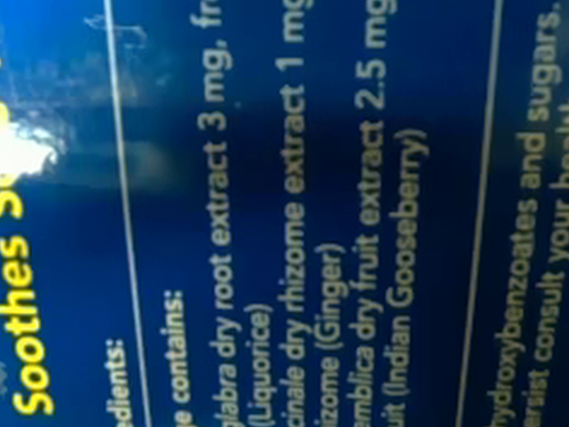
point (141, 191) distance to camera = 6 cm
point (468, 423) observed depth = 6 cm
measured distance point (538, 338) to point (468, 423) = 1 cm
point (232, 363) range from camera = 6 cm
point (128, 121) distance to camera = 6 cm
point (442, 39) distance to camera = 5 cm
